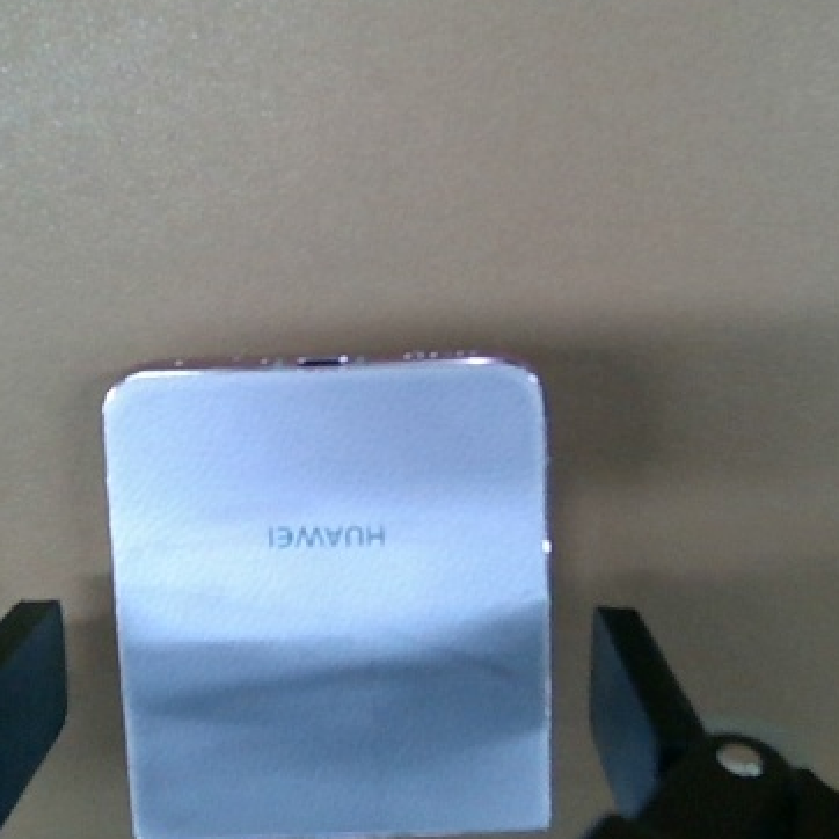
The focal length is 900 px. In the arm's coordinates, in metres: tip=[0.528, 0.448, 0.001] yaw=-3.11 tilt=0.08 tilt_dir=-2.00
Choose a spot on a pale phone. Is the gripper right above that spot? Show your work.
Pale phone: at (325, 589)
Going straight down, the gripper lands at: (336, 628)
Offset right in the picture ≈ -0.001 m
Offset up in the picture ≈ 0.015 m
Picture right, in the arm's axes = (cos(yaw), sin(yaw)) = (cos(-3.11), sin(-3.11)) = (-1.000, -0.032)
Picture up, in the arm's axes = (-sin(yaw), cos(yaw)) = (0.032, -1.000)
Move = offset right * picture right + offset up * picture up = -0.001 * (-1.000, -0.032) + 0.015 * (0.032, -1.000) = (0.001, -0.015) m
Goal = tip + move = (0.528, 0.448) + (0.001, -0.015) = (0.529, 0.433) m
Length of the move = sqrt(0.001^2 + (-0.015)^2) = 0.015 m
Lined up (within 0.02 m)? 0.015 < 0.02, so yes
